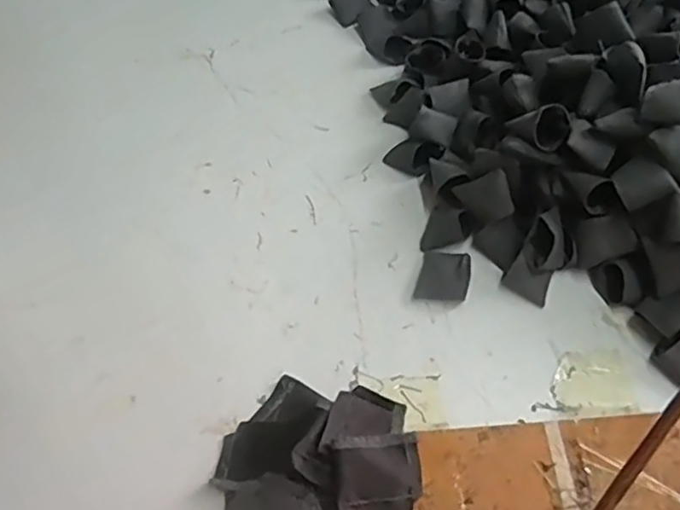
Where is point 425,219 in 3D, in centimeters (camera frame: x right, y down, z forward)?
(7.1, -2.9, 54.2)

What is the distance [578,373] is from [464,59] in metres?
0.304

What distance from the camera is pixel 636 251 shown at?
470 mm

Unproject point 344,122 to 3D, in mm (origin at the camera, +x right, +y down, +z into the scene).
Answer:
(4, -123, 615)

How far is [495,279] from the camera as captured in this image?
0.501 m

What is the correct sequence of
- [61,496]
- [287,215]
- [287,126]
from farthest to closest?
[287,126]
[287,215]
[61,496]

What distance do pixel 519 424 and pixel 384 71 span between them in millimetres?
379

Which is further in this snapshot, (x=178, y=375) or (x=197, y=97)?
(x=197, y=97)

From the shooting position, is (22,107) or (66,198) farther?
(22,107)

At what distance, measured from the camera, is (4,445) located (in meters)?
0.447

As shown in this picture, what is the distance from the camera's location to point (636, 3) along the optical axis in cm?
57.7

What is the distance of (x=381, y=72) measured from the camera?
65.5cm

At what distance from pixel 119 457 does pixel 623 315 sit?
36.3cm

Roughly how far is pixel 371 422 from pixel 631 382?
18.3 cm

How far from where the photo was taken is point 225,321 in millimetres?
496

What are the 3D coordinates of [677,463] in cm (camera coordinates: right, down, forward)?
(21.1, 13.0, 40.1)

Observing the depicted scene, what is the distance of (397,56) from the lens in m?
0.653

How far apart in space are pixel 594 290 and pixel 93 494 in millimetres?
375

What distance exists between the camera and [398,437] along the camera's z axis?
1.318ft

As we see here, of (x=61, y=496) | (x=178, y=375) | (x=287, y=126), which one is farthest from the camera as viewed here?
(x=287, y=126)

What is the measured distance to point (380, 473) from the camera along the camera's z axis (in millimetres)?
393

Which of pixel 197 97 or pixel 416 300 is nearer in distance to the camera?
pixel 416 300

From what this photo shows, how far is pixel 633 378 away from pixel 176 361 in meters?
0.321
